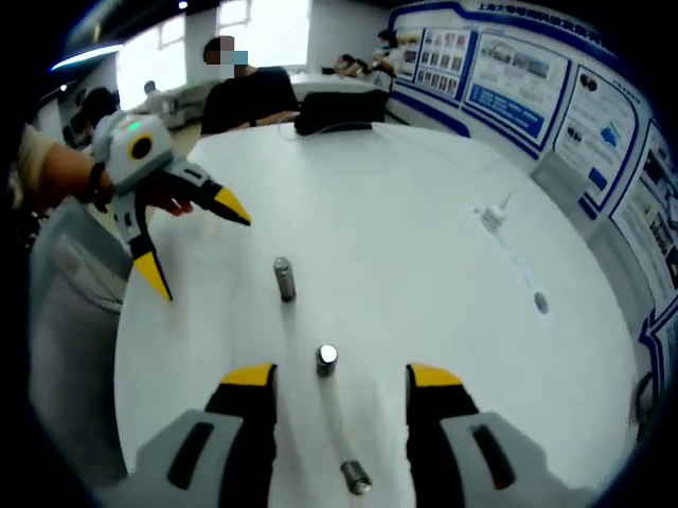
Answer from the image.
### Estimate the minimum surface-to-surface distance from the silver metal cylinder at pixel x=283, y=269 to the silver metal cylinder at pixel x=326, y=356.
about 2.7 inches

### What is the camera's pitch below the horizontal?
about 50 deg

